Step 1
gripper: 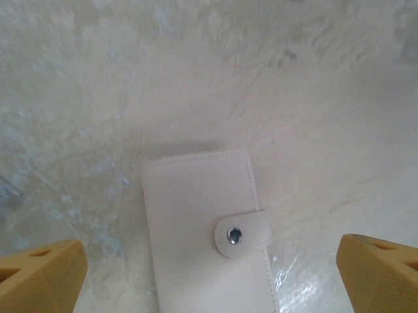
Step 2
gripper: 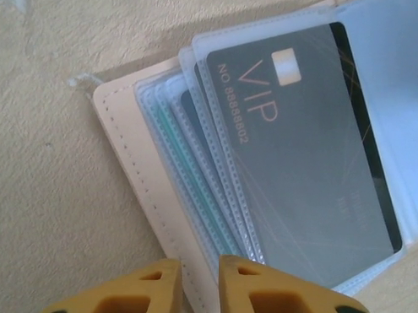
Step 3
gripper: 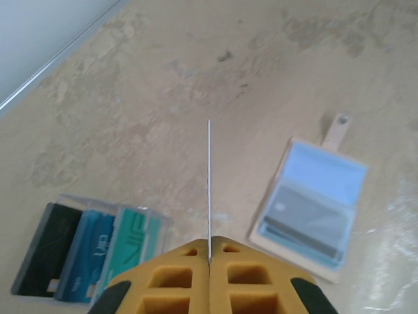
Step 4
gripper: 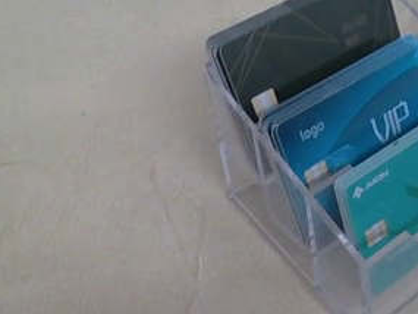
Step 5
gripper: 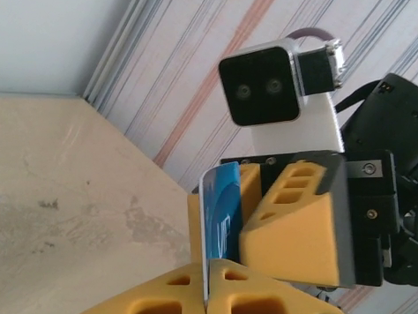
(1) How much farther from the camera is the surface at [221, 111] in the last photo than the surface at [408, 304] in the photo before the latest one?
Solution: 55.9 cm
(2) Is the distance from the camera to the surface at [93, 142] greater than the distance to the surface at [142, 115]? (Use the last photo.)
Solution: no
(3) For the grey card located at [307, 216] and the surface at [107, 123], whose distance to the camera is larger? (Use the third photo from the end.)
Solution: the surface at [107, 123]
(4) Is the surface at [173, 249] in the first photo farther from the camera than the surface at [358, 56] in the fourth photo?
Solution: no
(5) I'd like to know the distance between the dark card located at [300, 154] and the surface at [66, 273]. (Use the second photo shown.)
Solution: 8.3 cm
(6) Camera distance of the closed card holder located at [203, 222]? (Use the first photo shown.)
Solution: 15.5 cm
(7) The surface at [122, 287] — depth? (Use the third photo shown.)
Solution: 6.1 cm
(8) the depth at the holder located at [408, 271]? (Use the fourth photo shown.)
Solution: 23.1 cm
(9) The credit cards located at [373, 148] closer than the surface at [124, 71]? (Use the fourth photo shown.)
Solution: yes
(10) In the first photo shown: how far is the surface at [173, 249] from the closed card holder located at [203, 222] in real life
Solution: 2.4 cm
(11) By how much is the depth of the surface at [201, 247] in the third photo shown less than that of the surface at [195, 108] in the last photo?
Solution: 72.8 cm
